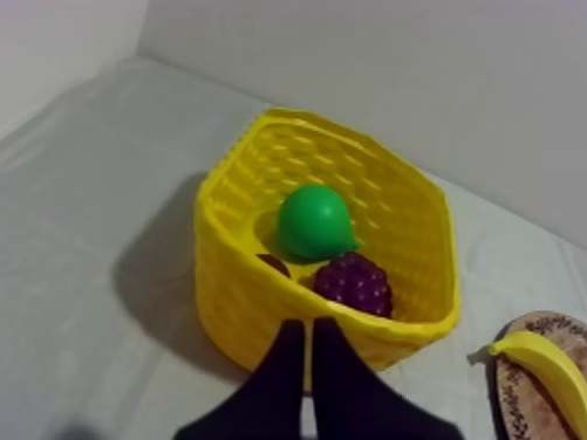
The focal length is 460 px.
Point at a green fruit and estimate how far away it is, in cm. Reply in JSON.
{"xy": [315, 222], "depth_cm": 38.5}
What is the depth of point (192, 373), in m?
0.291
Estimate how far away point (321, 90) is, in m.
0.631
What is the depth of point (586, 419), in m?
0.308
